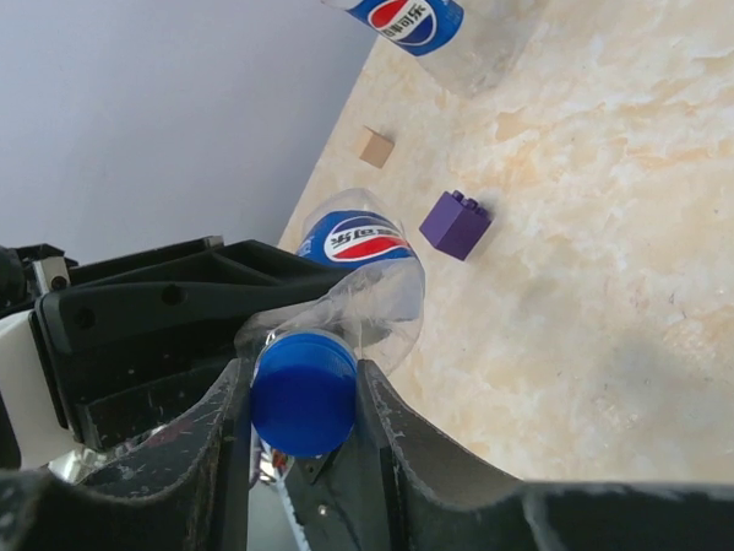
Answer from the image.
<question>Suppose the picture is mirrored left-to-right. Is the purple cube at (457, 221) then to the right or left of the bottle at (305, 340)?
A) right
B) left</question>
<answer>B</answer>
<question>With a depth crop keeping only points farther than some threshold, which of the bottle at (305, 340) or the purple cube at (457, 221) could be kept while the other is removed?
A) the bottle
B) the purple cube</question>
<answer>B</answer>
<question>Starting at the purple cube at (457, 221) in the picture, which direction, left or right, leads horizontally to the bottle at (305, 340)?
A) right
B) left</question>
<answer>B</answer>
<question>Moving your eyes downward from the top of the picture, which do you hit first: the purple cube at (457, 221) or the bottle at (305, 340)?
A) the bottle
B) the purple cube</question>
<answer>B</answer>
